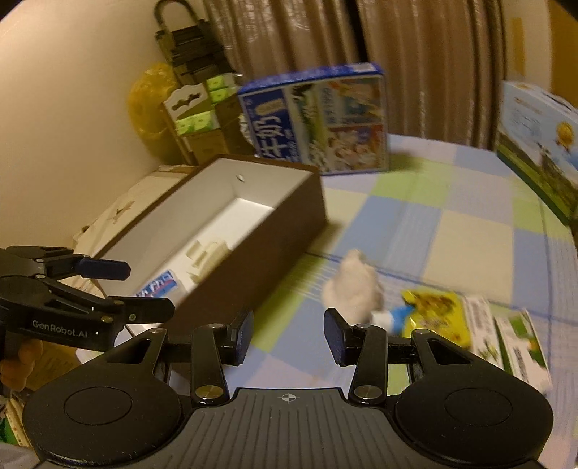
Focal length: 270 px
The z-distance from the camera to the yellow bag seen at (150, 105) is 128.6 centimetres.
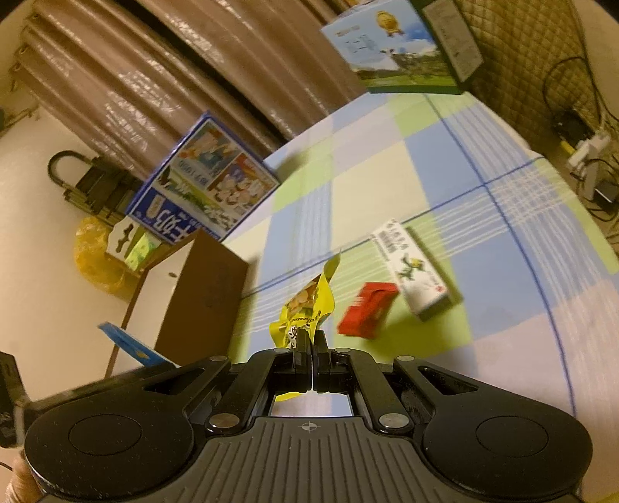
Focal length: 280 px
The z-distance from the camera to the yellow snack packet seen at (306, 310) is 14.2 centimetres.
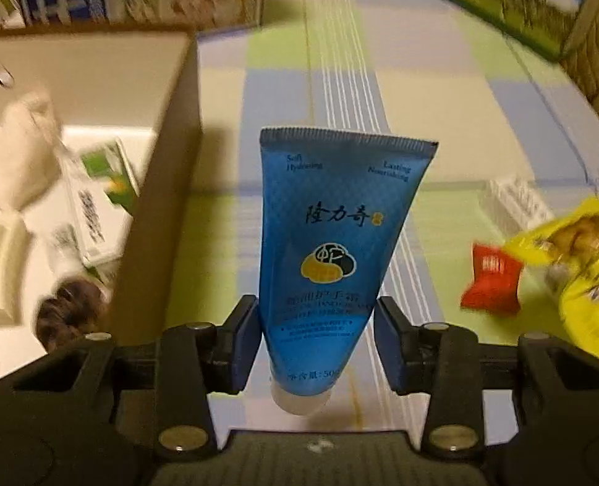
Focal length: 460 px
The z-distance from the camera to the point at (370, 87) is 48.2 centimetres.
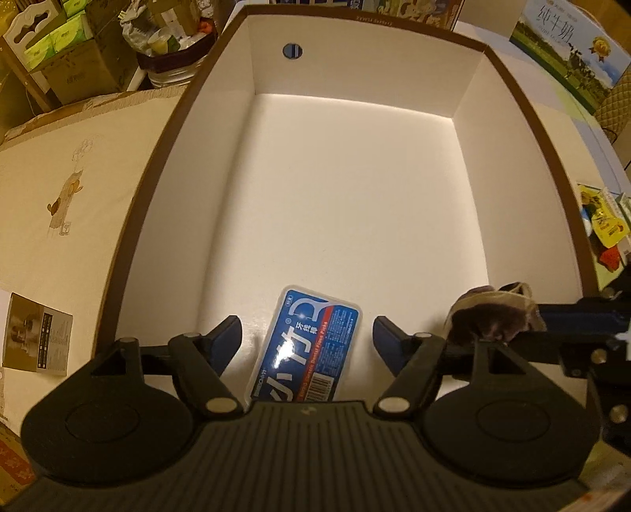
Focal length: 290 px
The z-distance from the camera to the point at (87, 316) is 46.7 centimetres.
